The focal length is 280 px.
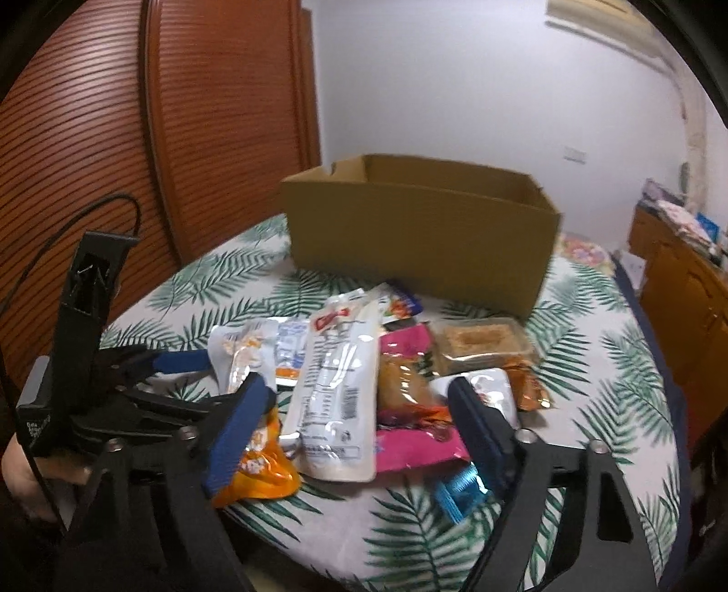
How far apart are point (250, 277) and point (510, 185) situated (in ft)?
1.418

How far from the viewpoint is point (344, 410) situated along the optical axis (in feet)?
0.552

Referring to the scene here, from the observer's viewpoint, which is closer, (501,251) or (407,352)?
(407,352)

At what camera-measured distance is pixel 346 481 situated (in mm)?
138

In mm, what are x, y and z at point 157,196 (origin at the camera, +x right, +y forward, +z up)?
(-598, 646, 320)

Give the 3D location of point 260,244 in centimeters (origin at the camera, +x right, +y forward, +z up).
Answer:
(-16.6, 46.1, 10.1)

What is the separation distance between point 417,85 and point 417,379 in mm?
2091

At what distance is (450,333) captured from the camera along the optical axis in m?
0.236

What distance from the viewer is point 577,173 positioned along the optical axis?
1.338 metres

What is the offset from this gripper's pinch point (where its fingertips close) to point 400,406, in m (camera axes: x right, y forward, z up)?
(0.027, 0.040, -0.030)

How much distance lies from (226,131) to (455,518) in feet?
3.515

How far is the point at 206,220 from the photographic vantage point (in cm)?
80.6

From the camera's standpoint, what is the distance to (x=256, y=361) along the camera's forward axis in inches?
8.16

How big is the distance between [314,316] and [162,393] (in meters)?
0.172

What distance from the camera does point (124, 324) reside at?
0.290m

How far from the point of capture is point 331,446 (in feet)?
0.492

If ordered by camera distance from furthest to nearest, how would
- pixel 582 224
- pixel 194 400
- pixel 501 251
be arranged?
pixel 582 224
pixel 501 251
pixel 194 400

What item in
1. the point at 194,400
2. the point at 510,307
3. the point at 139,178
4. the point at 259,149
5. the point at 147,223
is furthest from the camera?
the point at 259,149

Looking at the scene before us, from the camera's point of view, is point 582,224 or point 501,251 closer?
point 501,251

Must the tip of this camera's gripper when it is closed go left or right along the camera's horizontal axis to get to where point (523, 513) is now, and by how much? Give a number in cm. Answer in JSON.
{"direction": "right", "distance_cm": 3.5}

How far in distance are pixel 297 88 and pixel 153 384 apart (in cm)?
126.7

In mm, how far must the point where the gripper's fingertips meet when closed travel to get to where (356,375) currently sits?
64

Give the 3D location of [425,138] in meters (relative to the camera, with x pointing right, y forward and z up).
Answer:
(0.496, 1.737, 1.178)

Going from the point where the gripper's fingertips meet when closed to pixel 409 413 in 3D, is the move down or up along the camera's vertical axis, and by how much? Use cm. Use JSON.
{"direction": "down", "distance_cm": 3.5}

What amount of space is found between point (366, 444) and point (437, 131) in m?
2.075

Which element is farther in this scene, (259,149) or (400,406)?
(259,149)

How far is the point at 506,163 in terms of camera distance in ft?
5.174
